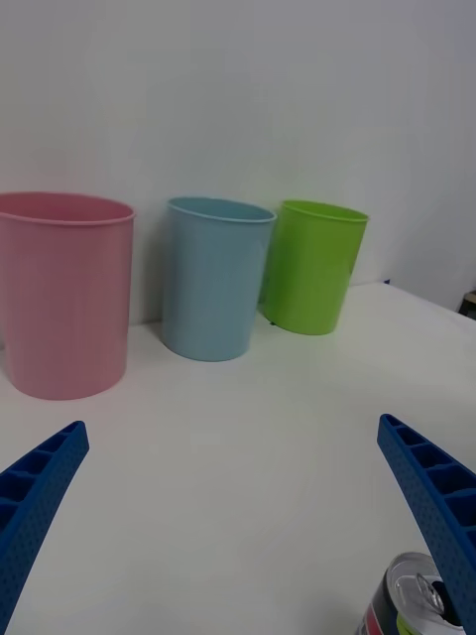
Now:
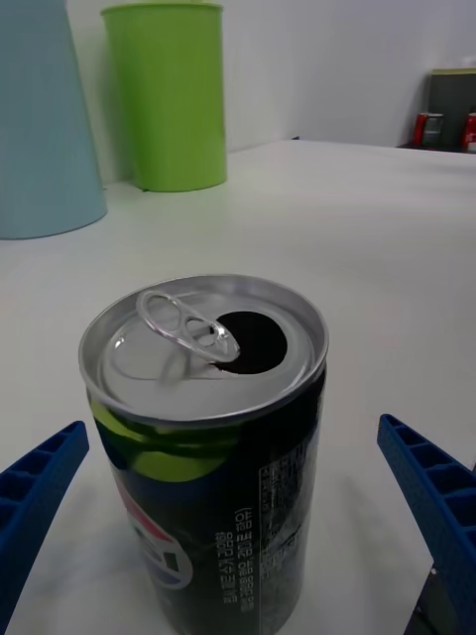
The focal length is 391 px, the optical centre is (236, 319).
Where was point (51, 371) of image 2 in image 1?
[249, 505]
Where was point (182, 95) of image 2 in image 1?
[325, 273]
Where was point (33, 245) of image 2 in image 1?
[203, 369]
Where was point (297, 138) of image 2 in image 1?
[388, 282]
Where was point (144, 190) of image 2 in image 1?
[272, 324]
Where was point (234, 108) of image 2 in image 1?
hidden
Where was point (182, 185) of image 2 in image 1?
[304, 329]
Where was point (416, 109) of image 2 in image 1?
out of view
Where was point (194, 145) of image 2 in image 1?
[322, 305]
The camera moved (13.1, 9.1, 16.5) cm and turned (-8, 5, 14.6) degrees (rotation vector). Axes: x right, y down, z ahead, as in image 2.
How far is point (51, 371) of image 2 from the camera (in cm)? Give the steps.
Match in image 1: (249, 505)
Lens distortion: small
With the camera's turn undone = (249, 505) rotated by (8, -5, -14.6) degrees = (253, 437)
Disparity in x = 253 - 51 = 202 px
Pixels from centre = 253 - 236 = 17 px
Depth = (focal length · move right - pixels from centre · move ahead) / disparity = (391 · 13.1 - 17 · 16.5) / 202 = (5122.1 - 280.5) / 202 = 4841.6 / 202 = 24.0 cm
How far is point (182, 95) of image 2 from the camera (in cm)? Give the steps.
Match in image 1: (325, 273)
Lens distortion: small
With the camera's turn undone = (325, 273) rotated by (8, -5, -14.6) degrees = (271, 201)
Disparity in y = 201 - 95 = 106 px
Pixels from centre = 201 - 319 = -118 px
Depth = (focal length · move down - pixels from centre · move ahead) / disparity = (391 · 9.1 - (-118) · 16.5) / 106 = (3558.1 - (-1947)) / 106 = 5505.1 / 106 = 51.9 cm
